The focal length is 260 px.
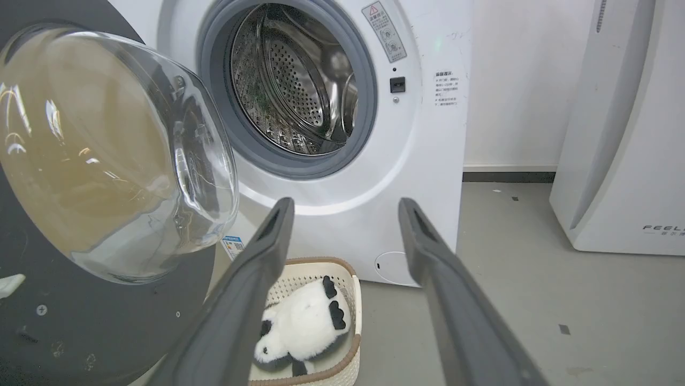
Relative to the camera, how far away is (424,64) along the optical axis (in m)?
0.35

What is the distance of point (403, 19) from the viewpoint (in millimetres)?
339

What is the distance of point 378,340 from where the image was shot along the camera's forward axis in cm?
55.3

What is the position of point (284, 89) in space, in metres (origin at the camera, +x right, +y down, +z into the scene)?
(-0.174, -0.309, 0.809)

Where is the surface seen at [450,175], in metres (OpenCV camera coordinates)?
(0.181, -0.024, 0.433)

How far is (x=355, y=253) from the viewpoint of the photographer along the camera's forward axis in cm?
60.3

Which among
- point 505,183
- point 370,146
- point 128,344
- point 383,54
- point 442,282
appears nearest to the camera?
point 442,282

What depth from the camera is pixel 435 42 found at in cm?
33.5

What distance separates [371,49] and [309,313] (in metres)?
0.47

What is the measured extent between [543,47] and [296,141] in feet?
2.44

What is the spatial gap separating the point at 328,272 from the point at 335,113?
1.675 ft

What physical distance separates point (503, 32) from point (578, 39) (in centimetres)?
18.9

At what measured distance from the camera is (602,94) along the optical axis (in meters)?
0.50

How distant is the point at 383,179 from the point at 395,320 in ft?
1.09

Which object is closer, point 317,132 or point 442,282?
point 442,282

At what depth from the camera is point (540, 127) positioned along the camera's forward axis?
2.632ft

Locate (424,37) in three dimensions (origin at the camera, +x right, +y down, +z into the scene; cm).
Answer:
(10.7, -19.6, 33.5)

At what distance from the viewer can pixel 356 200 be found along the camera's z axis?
52.6cm

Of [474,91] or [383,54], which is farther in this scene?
[474,91]

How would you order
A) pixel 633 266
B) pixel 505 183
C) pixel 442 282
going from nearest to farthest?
1. pixel 442 282
2. pixel 633 266
3. pixel 505 183

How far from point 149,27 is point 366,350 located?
0.73 metres

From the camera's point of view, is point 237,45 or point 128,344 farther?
point 237,45

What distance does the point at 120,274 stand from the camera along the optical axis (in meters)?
0.26
